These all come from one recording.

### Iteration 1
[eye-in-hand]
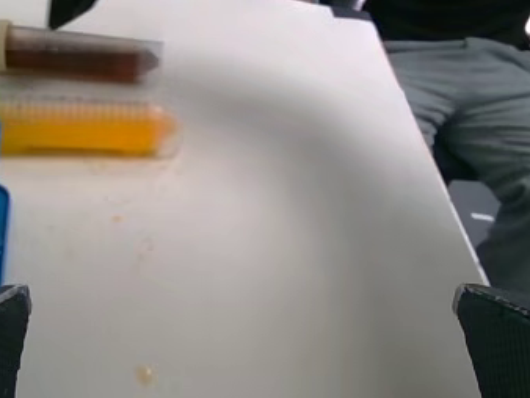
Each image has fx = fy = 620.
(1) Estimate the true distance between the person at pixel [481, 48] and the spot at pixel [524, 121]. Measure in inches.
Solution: 6.2 inches

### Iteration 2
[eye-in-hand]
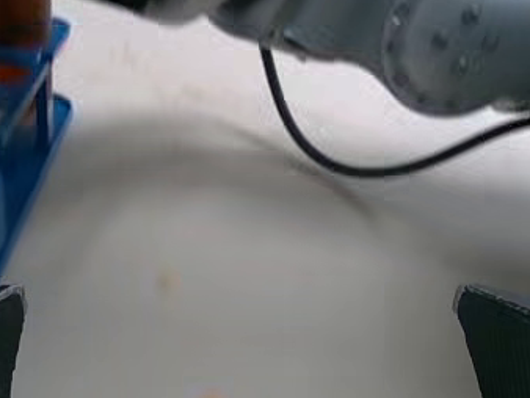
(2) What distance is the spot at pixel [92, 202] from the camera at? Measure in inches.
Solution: 9.4 inches
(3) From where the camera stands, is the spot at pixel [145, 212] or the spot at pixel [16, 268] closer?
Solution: The spot at pixel [16, 268]
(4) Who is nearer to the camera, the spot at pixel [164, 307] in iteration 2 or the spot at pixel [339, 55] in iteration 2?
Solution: The spot at pixel [164, 307] in iteration 2
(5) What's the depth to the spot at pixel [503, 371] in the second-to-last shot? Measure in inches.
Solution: 3.5 inches
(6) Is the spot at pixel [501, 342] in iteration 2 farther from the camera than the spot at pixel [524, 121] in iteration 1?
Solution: Nope
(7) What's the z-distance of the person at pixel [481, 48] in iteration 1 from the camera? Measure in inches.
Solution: 45.8 inches
